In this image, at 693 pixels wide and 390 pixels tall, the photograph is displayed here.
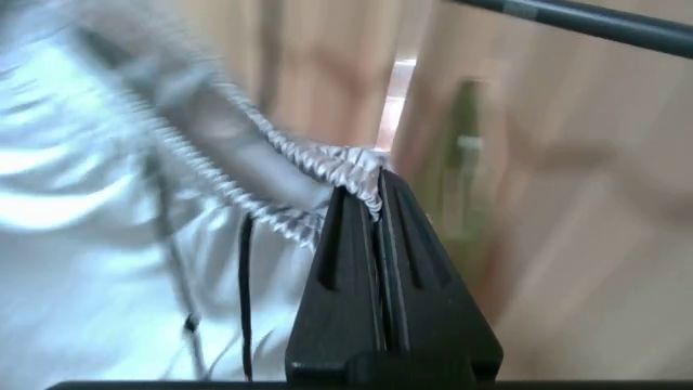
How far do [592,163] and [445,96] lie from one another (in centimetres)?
25.4

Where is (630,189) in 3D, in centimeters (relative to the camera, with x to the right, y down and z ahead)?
(44.6, -1.3, 54.6)

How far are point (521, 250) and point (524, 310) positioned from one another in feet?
0.56

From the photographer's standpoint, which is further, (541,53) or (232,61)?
(232,61)

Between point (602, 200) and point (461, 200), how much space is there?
233mm

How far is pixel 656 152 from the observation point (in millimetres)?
502

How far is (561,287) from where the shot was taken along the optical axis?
2.322ft

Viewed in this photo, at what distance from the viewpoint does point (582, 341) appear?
747 mm

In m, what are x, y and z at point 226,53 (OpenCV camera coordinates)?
(-0.278, -0.341, 0.841)

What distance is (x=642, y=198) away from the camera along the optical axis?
545mm

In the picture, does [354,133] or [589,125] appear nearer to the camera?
[589,125]

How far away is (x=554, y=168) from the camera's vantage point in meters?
0.58

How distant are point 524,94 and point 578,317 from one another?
487 mm

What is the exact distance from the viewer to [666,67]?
44.6 centimetres

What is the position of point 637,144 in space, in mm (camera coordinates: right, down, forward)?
(424, -76, 508)

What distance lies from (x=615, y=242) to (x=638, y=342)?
9.12 inches

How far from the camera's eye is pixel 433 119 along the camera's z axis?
654 millimetres

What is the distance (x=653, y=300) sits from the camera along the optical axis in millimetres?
622

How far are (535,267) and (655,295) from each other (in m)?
0.19

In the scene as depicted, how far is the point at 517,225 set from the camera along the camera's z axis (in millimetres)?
682
